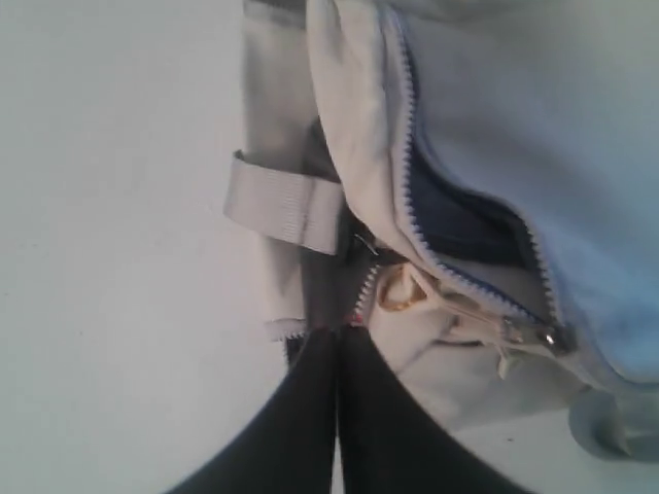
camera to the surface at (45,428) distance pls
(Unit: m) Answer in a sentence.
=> The estimated depth of the surface at (45,428) from the camera is 0.313 metres.
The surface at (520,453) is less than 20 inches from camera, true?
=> yes
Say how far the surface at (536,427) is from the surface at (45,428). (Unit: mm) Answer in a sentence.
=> The actual distance between the surface at (536,427) and the surface at (45,428) is close to 304 millimetres.
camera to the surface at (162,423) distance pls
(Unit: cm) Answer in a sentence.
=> Along the camera's viewing axis, the surface at (162,423) is 31.1 centimetres out.
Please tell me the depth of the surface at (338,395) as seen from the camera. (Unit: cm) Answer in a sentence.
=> The estimated depth of the surface at (338,395) from the camera is 9.7 centimetres.
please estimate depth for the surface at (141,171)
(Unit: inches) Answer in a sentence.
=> In this image, the depth of the surface at (141,171) is roughly 12.8 inches.
